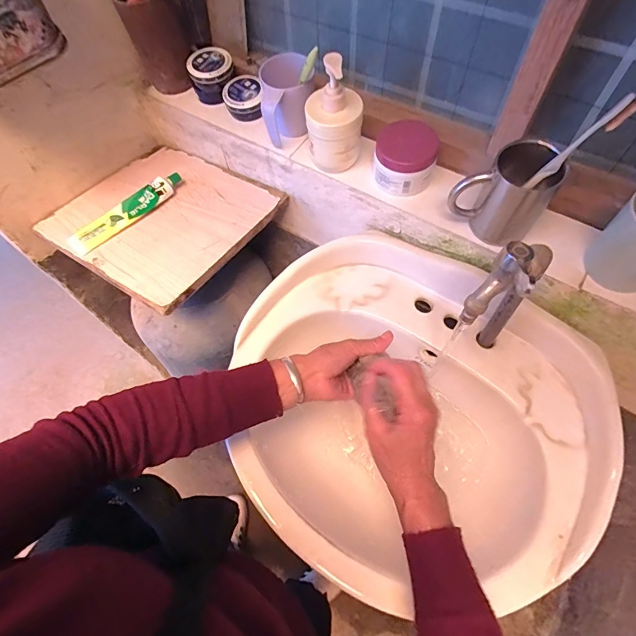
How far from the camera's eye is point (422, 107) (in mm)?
575

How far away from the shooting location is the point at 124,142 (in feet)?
2.391

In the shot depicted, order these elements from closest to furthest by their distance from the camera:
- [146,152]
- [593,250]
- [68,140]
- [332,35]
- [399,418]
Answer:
1. [399,418]
2. [593,250]
3. [332,35]
4. [68,140]
5. [146,152]

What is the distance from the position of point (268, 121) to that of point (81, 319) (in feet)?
4.273

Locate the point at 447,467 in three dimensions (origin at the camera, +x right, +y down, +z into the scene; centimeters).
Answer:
(19.1, 22.0, 55.8)

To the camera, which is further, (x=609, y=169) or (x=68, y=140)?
(x=68, y=140)

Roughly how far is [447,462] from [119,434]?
0.445 meters

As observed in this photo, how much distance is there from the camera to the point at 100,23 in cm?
58.1

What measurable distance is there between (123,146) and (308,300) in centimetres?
49.7

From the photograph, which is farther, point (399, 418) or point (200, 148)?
point (200, 148)

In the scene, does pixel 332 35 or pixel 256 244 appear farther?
pixel 256 244

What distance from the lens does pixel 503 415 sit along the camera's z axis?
1.686 feet

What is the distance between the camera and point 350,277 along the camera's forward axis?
0.594 meters

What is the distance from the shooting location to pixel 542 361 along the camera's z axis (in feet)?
1.710

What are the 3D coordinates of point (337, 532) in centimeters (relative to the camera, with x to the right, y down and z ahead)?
(2.4, 26.2, 46.3)

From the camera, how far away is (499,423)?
52.2 centimetres

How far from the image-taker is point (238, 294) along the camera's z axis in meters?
0.770

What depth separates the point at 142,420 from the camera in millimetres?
344

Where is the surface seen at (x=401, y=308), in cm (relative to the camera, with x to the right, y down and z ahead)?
(12.5, -1.5, 56.5)

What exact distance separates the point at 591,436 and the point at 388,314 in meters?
0.292

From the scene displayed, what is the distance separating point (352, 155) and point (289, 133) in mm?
120

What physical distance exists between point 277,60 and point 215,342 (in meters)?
0.492

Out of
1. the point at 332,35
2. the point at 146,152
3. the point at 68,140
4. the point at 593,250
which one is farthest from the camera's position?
the point at 146,152
